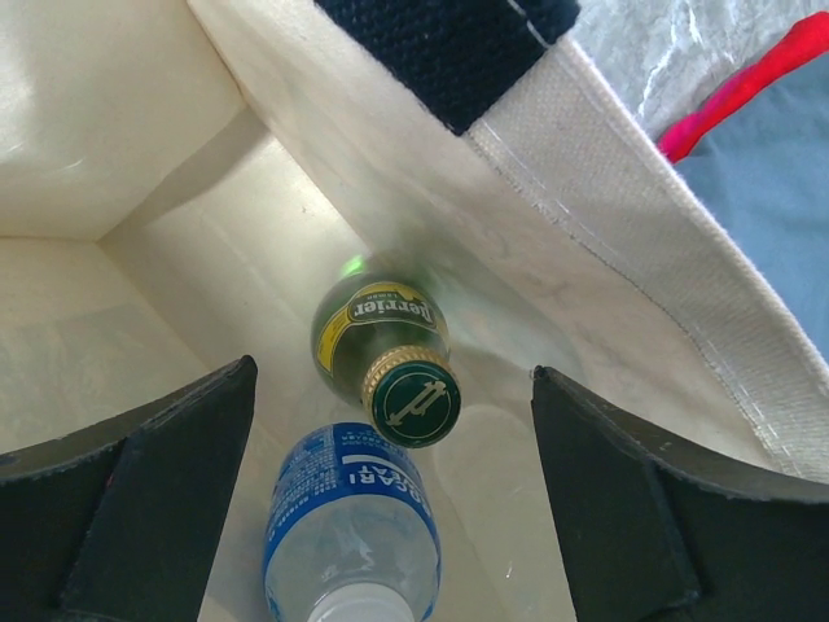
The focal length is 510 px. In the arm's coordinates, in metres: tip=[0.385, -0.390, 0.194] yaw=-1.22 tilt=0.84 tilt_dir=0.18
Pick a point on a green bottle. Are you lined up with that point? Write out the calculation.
Green bottle: pixel (378, 331)
Spot straight below the gripper: (392, 374)
Gap right in the picture ≈ 0.000 m
Gap up in the picture ≈ 0.009 m
Picture right, in the arm's axes = (cos(yaw), sin(yaw)) = (cos(-1.22), sin(-1.22)) = (0.344, -0.939)
Picture up, in the arm's axes = (-sin(yaw), cos(yaw)) = (0.939, 0.344)
Move = gap right × picture right + gap up × picture up = 0.000 × (0.344, -0.939) + 0.009 × (0.939, 0.344) = (0.008, 0.003) m
Goal = tip + move = (0.385, -0.390) + (0.008, 0.003) = (0.393, -0.387) m
Distance to move = √(0.008² + 0.003²) = 0.009 m
Lined up (within 0.02 m)? 0.009 < 0.02, so yes
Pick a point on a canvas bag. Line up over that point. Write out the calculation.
Canvas bag: pixel (577, 259)
Spot straight below the gripper: (392, 374)
Gap right in the picture ≈ 0.032 m
Gap up in the picture ≈ 0.031 m
Picture right, in the arm's axes = (cos(yaw), sin(yaw)) = (cos(-1.22), sin(-1.22)) = (0.344, -0.939)
Picture up, in the arm's axes = (-sin(yaw), cos(yaw)) = (0.939, 0.344)
Move = gap right × picture right + gap up × picture up = 0.032 × (0.344, -0.939) + 0.031 × (0.939, 0.344) = (0.040, -0.019) m
Goal = tip + move = (0.385, -0.390) + (0.040, -0.019) = (0.425, -0.409) m
Distance to move = √(0.040² + (-0.019)²) = 0.044 m
Lined up before the move (within 0.02 m)? 0.044 ≥ 0.02, so no
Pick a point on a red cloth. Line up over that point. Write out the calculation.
Red cloth: pixel (805, 44)
Spot straight below the gripper: (392, 374)
Gap right in the picture ≈ 0.262 m
Gap up in the picture ≈ 0.171 m
Picture right, in the arm's axes = (cos(yaw), sin(yaw)) = (cos(-1.22), sin(-1.22)) = (0.344, -0.939)
Picture up, in the arm's axes = (-sin(yaw), cos(yaw)) = (0.939, 0.344)
Move = gap right × picture right + gap up × picture up = 0.262 × (0.344, -0.939) + 0.171 × (0.939, 0.344) = (0.251, -0.187) m
Goal = tip + move = (0.385, -0.390) + (0.251, -0.187) = (0.636, -0.577) m
Distance to move = √(0.251² + (-0.187)²) = 0.313 m
Lined up before the move (within 0.02 m)? 0.313 ≥ 0.02, so no
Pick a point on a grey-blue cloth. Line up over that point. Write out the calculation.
Grey-blue cloth: pixel (758, 169)
Spot straight below the gripper: (392, 374)
Gap right in the picture ≈ 0.231 m
Gap up in the picture ≈ 0.095 m
Picture right, in the arm's axes = (cos(yaw), sin(yaw)) = (cos(-1.22), sin(-1.22)) = (0.344, -0.939)
Picture up, in the arm's axes = (-sin(yaw), cos(yaw)) = (0.939, 0.344)
Move = gap right × picture right + gap up × picture up = 0.231 × (0.344, -0.939) + 0.095 × (0.939, 0.344) = (0.169, -0.184) m
Goal = tip + move = (0.385, -0.390) + (0.169, -0.184) = (0.554, -0.574) m
Distance to move = √(0.169² + (-0.184)²) = 0.250 m
Lined up before the move (within 0.02 m)? 0.250 ≥ 0.02, so no
